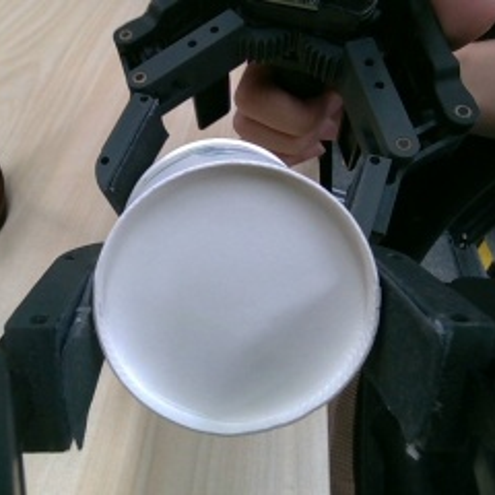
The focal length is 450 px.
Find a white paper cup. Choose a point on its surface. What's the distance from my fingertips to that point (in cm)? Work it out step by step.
Where the fingertips would meet: pixel (224, 277), depth ≈ 11.4 cm
White paper cup: pixel (238, 289), depth ≈ 8.3 cm
Forward = object depth − fingertip depth = 8.3 − 11.4 = -3.1 cm
Right of the fingertips ≈ 0.0 cm
Down from the fingertips ≈ 0.0 cm
Total distance = √(forward² + right² + down²) = √((-3.1)² + 0.0² + 0.0²) = 3.1 cm
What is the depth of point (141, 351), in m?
0.083
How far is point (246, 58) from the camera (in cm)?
17.5
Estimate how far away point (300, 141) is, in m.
0.211
